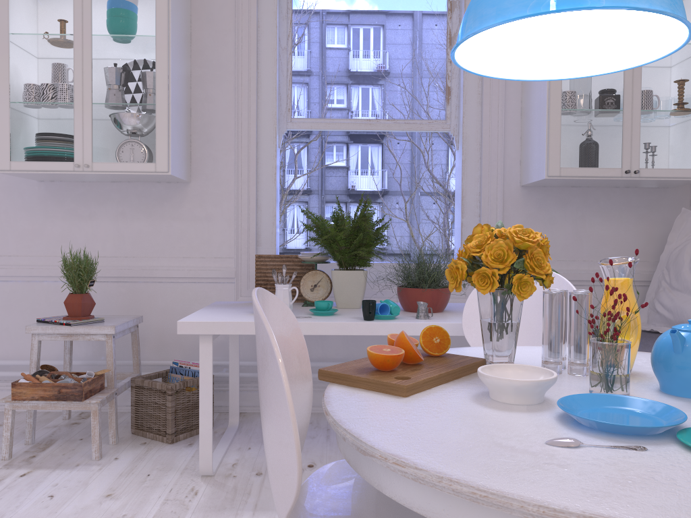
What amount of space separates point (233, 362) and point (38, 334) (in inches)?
34.8

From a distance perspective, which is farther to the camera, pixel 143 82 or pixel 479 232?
pixel 143 82

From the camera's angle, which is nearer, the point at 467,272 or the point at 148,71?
the point at 467,272

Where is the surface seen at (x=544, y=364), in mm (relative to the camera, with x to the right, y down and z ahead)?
(452, 239, 1357)

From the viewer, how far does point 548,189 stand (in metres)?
3.28

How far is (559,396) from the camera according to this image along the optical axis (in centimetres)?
116

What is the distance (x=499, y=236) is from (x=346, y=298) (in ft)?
4.52

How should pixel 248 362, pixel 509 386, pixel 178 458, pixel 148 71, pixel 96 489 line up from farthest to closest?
pixel 248 362 > pixel 148 71 > pixel 178 458 > pixel 96 489 > pixel 509 386

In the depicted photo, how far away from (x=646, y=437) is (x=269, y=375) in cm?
58

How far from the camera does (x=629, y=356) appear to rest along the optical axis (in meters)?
1.15

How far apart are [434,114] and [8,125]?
86.0 inches

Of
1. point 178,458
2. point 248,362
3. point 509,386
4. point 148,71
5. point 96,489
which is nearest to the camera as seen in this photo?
point 509,386

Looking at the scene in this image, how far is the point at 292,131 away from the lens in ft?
21.5

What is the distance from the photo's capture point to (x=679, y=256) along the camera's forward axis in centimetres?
302

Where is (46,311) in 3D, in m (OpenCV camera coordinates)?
(-1.62, 0.28, 3.25)

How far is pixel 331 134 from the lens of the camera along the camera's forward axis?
6569mm

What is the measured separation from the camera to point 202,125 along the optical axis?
3.23 m

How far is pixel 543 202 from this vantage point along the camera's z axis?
3.28 m

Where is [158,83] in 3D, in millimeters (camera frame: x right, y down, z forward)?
(-886, -828, 2831)

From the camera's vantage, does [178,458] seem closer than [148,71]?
Yes

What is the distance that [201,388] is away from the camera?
2296mm

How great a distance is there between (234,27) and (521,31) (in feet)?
6.36

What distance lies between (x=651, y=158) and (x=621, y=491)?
257cm
